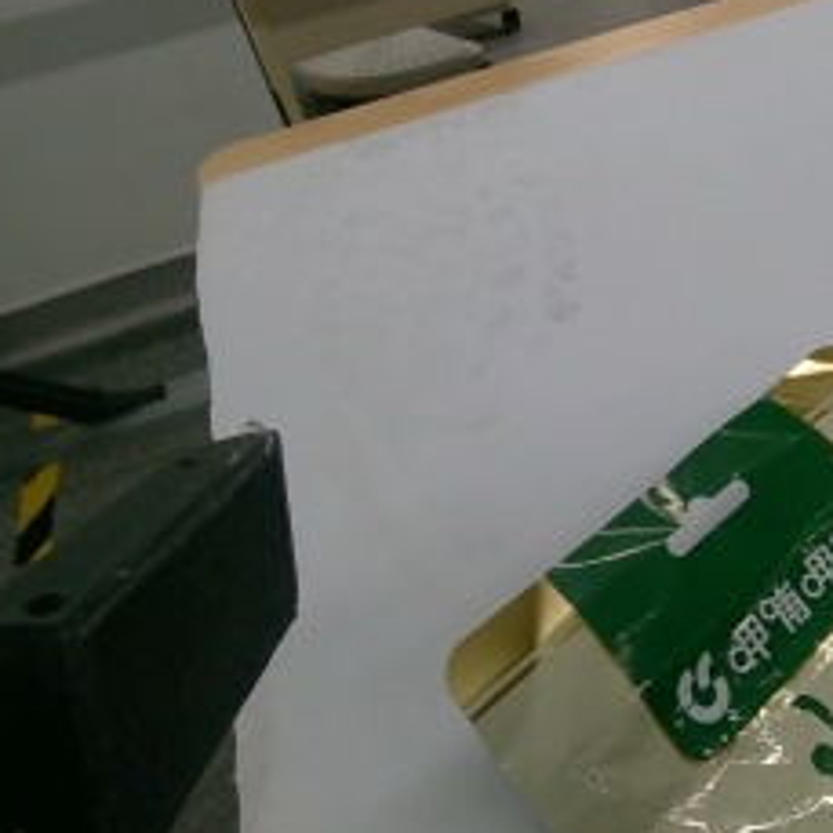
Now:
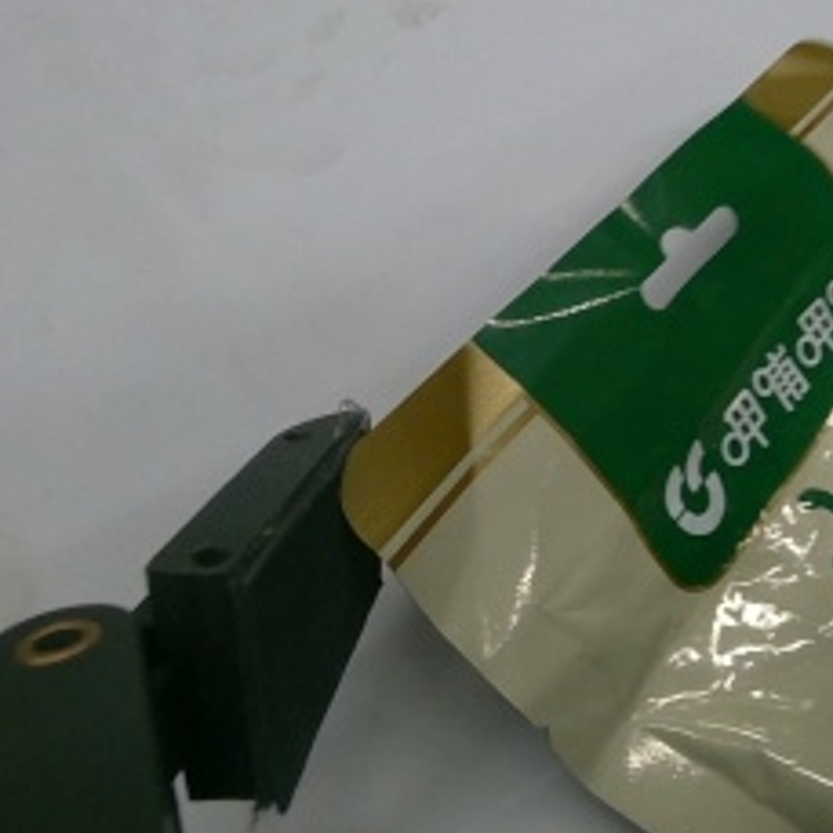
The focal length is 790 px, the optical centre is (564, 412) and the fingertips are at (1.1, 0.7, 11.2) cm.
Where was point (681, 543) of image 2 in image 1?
[689, 727]
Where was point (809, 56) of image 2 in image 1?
[827, 358]
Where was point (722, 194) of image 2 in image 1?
[738, 470]
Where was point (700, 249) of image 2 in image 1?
[717, 512]
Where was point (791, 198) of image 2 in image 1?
[798, 469]
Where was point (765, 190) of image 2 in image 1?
[776, 465]
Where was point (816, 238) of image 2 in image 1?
[821, 499]
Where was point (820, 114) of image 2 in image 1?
[830, 404]
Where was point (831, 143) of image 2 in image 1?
out of view
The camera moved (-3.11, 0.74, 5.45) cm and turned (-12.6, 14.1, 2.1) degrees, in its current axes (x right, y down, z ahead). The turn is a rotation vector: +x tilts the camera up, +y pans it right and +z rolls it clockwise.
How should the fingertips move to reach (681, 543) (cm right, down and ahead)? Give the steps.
In image 1: (689, 727)
Lens distortion: small
With the camera's turn undone = (689, 727) rotated by (12.6, -14.1, -2.1) degrees = (499, 536)
Parallax in x = 499 - 681 = -182 px
Pixels from centre = 499 - 564 = -65 px
Depth = (focal length * move right - pixels from centre * move ahead) / parallax = (790 * (-3.11) - (-65) * 5.45) / (-182) = (-2456.9 - (-354.25)) / (-182) = -2102.65 / (-182) = 11.6 cm
Right of the camera = (x - centre x) * depth / focal length = (681 - 564) * 11.6 / 790 = 1.7 cm
Down from the camera = (y - centre y) * depth / focal length = (543 - 412) * 11.6 / 790 = 1.9 cm
From the fingertips = (right, down, depth) - fingertips = (1.7, 1.9, 11.6) - (1.1, 0.7, 11.2) = (0.6, 1.2, 0.4) cm
Between the fingers? maybe
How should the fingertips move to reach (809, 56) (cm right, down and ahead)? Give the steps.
In image 1: (827, 358)
Lens distortion: small
With the camera's turn undone = (827, 358) rotated by (12.6, -14.1, -2.1) degrees = (624, 178)
Parallax in x = 624 - 809 = -185 px
Pixels from centre = 624 - 564 = 60 px
Depth = (focal length * move right - pixels from centre * move ahead) / parallax = (790 * (-3.11) - 60 * 5.45) / (-185) = (-2456.9 - 327) / (-185) = -2783.9 / (-185) = 15.0 cm
Right of the camera = (x - centre x) * depth / focal length = (809 - 564) * 15.0 / 790 = 4.7 cm
Down from the camera = (y - centre y) * depth / focal length = (56 - 412) * 15.0 / 790 = -6.8 cm
From the fingertips = (right, down, depth) - fingertips = (4.7, -6.8, 15.0) - (1.1, 0.7, 11.2) = (3.6, -7.5, 3.8) cm
Between the fingers? no
